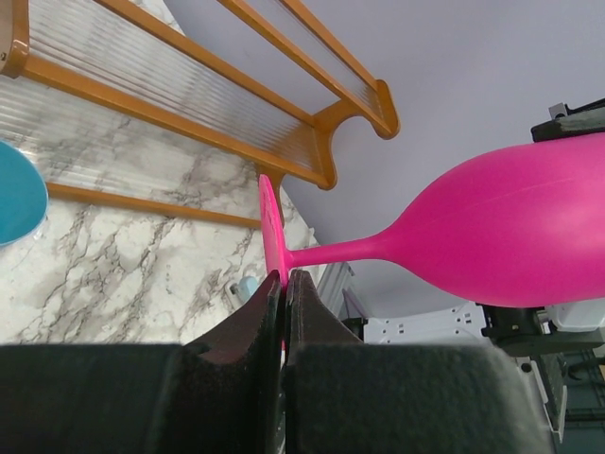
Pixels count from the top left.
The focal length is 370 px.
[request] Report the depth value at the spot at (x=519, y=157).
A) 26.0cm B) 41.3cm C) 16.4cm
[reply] C)
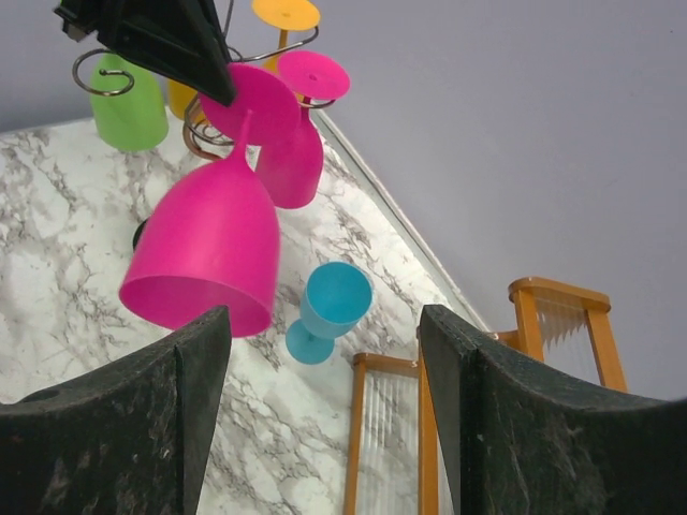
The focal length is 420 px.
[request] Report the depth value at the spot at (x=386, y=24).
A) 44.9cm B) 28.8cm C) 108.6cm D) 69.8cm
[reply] D)
